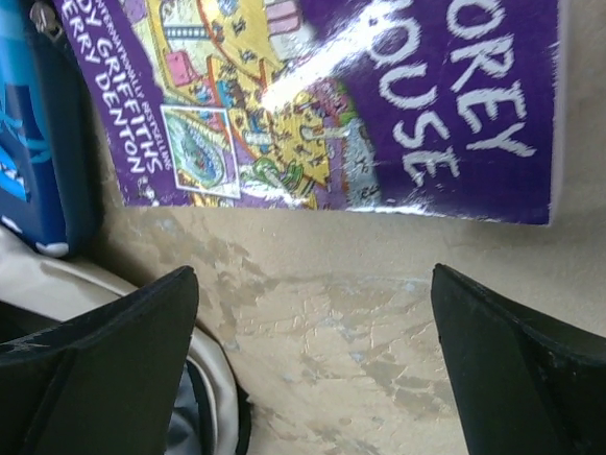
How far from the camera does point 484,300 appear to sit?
0.104 m

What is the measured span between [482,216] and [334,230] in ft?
0.259

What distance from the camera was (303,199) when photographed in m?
0.160

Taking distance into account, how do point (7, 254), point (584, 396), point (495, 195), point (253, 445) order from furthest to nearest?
point (253, 445), point (7, 254), point (495, 195), point (584, 396)

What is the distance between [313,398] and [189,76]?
0.219 metres

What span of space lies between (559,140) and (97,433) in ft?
0.471

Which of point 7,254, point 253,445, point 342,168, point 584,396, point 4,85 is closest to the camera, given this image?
point 584,396

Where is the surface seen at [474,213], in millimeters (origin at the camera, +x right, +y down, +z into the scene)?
(53, -4, 126)

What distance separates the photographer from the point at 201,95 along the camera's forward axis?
0.162 m

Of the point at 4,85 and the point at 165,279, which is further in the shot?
the point at 4,85

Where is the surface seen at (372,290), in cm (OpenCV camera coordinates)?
(3.4, 3.1, 19.8)

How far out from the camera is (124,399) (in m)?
0.093

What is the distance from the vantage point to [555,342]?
0.076 m

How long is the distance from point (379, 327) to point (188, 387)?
176 mm

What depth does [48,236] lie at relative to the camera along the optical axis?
0.278 m

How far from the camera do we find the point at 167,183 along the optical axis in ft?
0.647

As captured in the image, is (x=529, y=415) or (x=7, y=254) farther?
(x=7, y=254)

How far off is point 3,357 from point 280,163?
10.8 cm

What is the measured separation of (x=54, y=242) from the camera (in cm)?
28.3

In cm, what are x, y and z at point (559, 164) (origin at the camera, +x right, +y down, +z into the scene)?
(8.1, -2.0, 12.6)

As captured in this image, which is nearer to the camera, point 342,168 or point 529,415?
point 529,415

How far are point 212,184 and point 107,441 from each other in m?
0.115

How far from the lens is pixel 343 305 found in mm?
215
